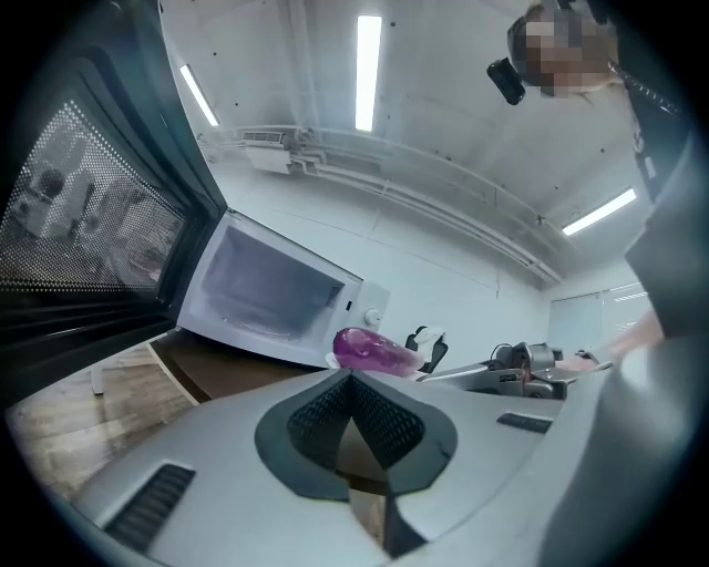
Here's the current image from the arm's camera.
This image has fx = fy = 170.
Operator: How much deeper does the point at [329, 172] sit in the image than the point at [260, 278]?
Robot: Approx. 178 cm.
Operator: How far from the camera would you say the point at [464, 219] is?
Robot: Approx. 208 cm.
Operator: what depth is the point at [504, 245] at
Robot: Approx. 209 cm.
